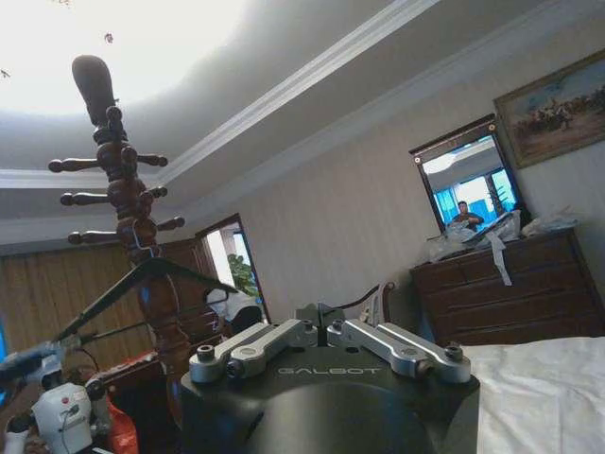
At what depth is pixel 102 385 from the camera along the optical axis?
95.78 inches

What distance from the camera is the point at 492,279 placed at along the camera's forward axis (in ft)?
9.029

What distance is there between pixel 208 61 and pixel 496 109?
233.0cm

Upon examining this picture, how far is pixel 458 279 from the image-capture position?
2.895 m

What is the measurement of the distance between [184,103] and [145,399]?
2356mm

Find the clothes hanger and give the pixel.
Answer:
(151, 274)

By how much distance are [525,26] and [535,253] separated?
181.3 centimetres

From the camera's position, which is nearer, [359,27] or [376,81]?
[359,27]

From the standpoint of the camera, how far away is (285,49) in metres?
2.572

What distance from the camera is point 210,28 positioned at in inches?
83.22

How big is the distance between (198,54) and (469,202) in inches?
97.20

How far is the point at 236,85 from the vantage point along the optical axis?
9.271 ft

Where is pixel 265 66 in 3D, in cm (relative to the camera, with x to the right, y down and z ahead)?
(-23.8, -120.0, 268.8)

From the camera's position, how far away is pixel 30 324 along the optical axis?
13.157 ft

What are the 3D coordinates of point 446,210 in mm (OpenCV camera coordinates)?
(1343, -186, 3333)

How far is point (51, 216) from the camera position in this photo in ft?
12.913

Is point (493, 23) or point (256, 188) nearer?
point (493, 23)
